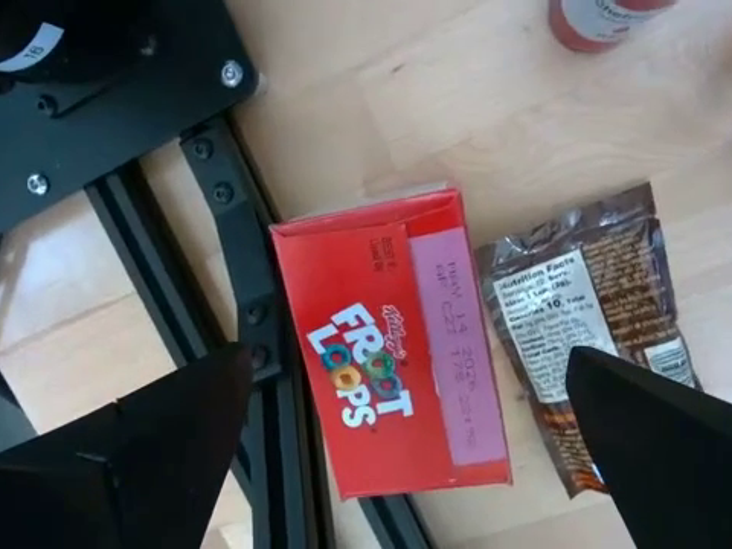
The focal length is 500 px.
> point (x=346, y=343) vs point (x=514, y=255), which is further away
My answer is point (x=514, y=255).
> Compute the depth of point (x=266, y=112) in camera coordinates. Roughly is fine.
It's about 23 centimetres away.
> Report the depth value at point (x=41, y=139). Roughly is fine.
The camera is 22 centimetres from point (x=41, y=139).
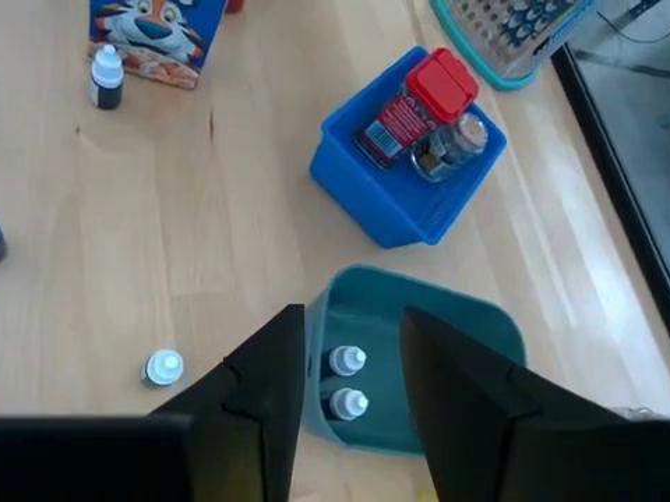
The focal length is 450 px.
> point (x=316, y=331) vs point (x=320, y=165), which is further away
My answer is point (x=320, y=165).
> Compute the depth of point (x=119, y=223) in camera coordinates. Roughly is fine.
It's about 27 centimetres away.
> Report the depth value at point (x=21, y=280). Roughly is fine.
The camera is 24 centimetres from point (x=21, y=280).
